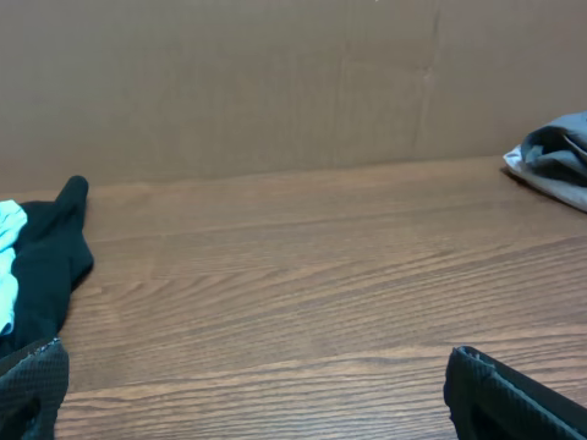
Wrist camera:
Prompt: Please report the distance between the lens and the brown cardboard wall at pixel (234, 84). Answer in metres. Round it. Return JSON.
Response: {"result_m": 0.55}

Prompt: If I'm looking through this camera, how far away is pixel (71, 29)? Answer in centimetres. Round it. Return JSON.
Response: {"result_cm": 47}

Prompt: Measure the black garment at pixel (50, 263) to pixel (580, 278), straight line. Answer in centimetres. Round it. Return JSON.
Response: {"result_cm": 51}

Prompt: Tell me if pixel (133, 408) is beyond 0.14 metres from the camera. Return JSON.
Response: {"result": true}

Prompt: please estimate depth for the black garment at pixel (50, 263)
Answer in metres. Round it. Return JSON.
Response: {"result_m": 0.35}

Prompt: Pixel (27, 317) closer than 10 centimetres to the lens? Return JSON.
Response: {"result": false}

